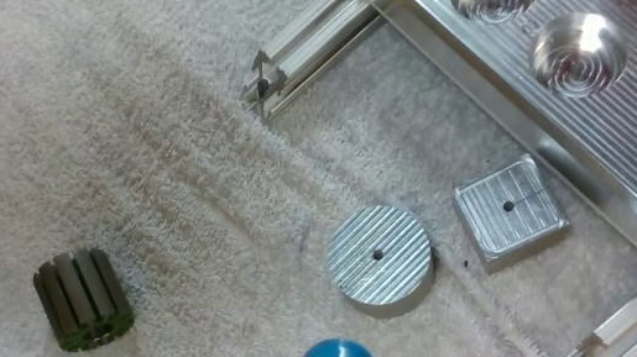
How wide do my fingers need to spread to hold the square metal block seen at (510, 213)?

4 centimeters or so.

